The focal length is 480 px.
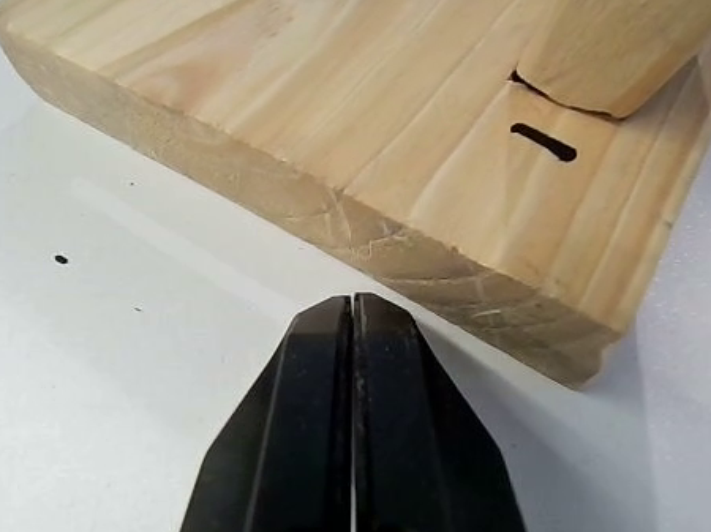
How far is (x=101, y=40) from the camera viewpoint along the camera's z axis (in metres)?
0.114

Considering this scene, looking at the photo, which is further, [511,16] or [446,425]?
[511,16]

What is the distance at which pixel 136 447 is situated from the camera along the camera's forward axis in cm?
9.6

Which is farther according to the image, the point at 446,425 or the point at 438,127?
the point at 438,127

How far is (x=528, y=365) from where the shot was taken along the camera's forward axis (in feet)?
0.310

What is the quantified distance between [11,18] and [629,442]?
170mm

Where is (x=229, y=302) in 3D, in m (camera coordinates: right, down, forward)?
(-0.029, 0.008, 0.110)

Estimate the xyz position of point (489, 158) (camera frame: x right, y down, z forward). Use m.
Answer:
(0.025, -0.020, 0.090)

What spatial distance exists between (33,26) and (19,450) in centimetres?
9.9

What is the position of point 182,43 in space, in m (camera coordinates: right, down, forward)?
(-0.039, -0.051, 0.111)

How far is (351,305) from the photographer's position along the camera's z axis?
0.078 m

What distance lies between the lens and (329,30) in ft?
0.357

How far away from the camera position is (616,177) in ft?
0.276

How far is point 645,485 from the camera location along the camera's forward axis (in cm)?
8.5

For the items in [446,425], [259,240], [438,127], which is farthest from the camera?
[259,240]

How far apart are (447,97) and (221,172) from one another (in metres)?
0.055

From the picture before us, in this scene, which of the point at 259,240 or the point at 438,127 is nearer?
the point at 438,127

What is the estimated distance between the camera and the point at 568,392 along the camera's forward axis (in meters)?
0.093

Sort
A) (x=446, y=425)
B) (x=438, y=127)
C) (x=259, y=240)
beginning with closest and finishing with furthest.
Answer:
(x=446, y=425) < (x=438, y=127) < (x=259, y=240)

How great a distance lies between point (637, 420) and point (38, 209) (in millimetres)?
147

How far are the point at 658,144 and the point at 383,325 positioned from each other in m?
0.059

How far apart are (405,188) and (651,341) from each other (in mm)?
58

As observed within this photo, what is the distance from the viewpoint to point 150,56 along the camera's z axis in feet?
0.361
